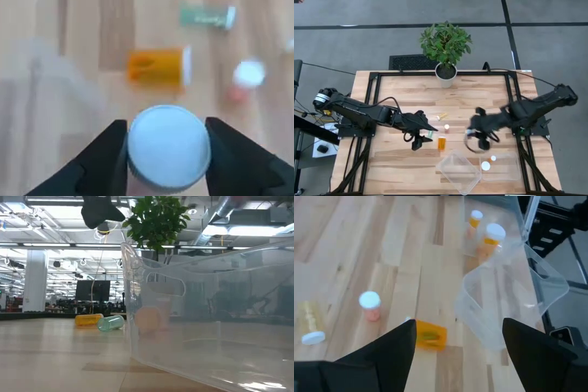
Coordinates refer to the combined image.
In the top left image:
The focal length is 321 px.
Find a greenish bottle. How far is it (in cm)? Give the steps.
Position in the image: (207, 17)
Edge pixels: (179, 17), (234, 18)
Size in the image = √((234 - 179)² + (18 - 17)²) = 55 px
Physical size ≈ 6.7 cm
Depth = focal length · physical size / size in the image = 321 · 6.7 / 55 = 39.1 cm
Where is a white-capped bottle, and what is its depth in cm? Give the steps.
Position in the image: (170, 148)
Edge pixels: (168, 105), (168, 194)
Size in the image = 194 - 105 = 89 px
Physical size ≈ 2.7 cm
Depth = focal length · physical size / size in the image = 321 · 2.7 / 89 = 9.7 cm
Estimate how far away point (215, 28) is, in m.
0.390
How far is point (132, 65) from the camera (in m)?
0.368
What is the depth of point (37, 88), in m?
0.394
